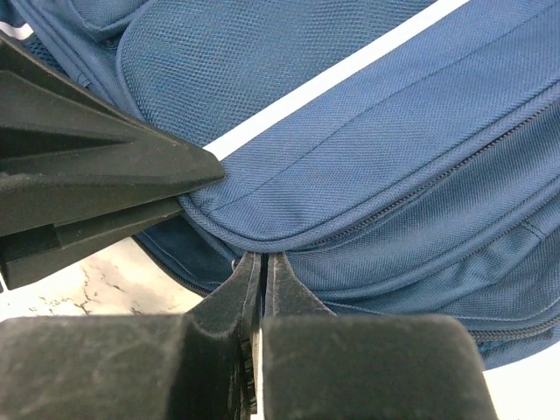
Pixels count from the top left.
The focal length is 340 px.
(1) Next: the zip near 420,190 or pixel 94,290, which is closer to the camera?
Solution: The zip near 420,190.
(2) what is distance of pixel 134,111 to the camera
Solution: 15.0 cm.
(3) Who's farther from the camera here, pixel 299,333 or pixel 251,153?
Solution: Pixel 251,153.
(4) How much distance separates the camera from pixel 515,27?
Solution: 12.4 cm.
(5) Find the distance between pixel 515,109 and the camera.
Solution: 11.5 cm.
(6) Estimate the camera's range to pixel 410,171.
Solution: 12.1 cm.
